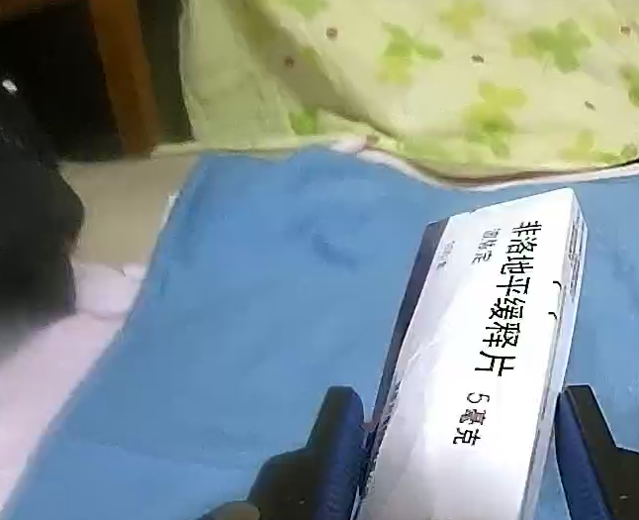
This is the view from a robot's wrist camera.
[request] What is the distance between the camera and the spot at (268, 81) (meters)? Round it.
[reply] 1.09 metres
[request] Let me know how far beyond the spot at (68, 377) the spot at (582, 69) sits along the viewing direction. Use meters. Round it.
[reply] 0.29 metres
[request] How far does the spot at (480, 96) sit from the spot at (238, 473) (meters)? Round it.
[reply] 0.69 metres
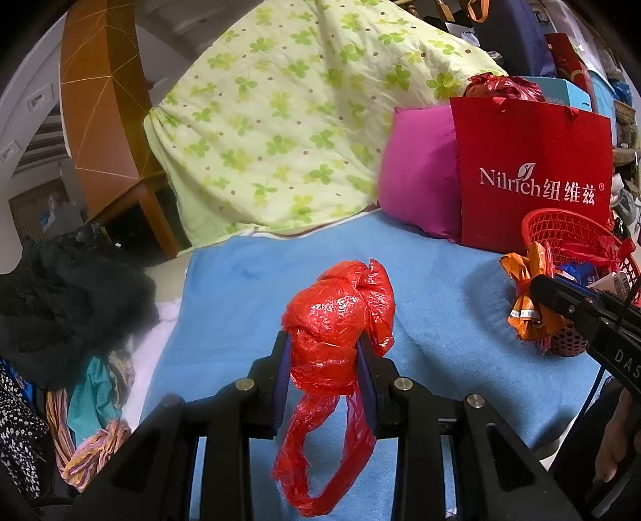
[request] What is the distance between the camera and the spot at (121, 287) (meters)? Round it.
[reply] 0.52 metres
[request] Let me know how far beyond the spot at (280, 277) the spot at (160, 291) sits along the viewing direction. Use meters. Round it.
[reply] 0.11 metres
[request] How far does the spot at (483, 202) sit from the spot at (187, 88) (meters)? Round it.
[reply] 1.27 metres
